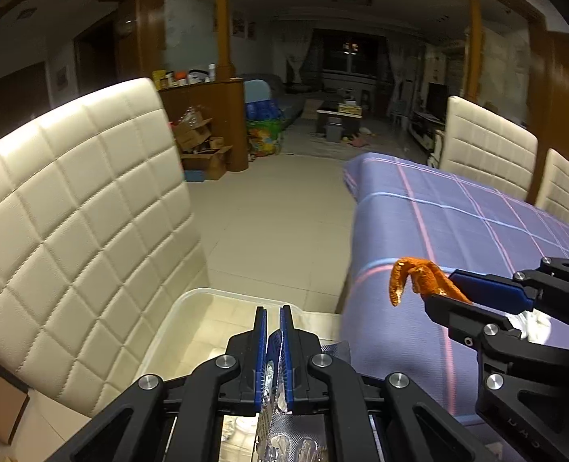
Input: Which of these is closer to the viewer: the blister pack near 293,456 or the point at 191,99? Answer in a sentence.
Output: Of the two, the blister pack near 293,456 and the point at 191,99, the one nearest the camera is the blister pack near 293,456.
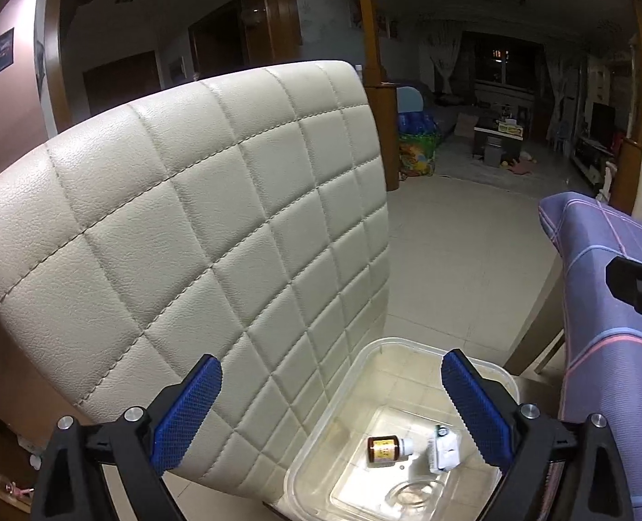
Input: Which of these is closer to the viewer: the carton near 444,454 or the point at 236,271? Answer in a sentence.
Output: Of the two, the carton near 444,454 and the point at 236,271, the one nearest the camera is the point at 236,271.
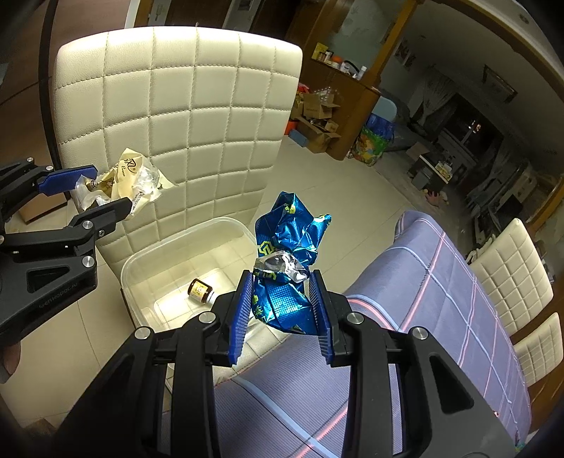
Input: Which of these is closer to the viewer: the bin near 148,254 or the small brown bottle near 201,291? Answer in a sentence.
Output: Of the two, the bin near 148,254 and the small brown bottle near 201,291, the one nearest the camera is the bin.
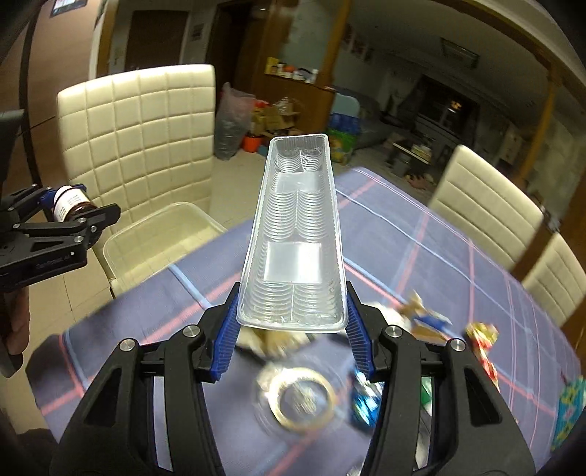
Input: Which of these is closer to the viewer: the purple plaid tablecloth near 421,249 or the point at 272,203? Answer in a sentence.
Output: Of the two, the purple plaid tablecloth near 421,249 and the point at 272,203, the one nearest the camera is the point at 272,203.
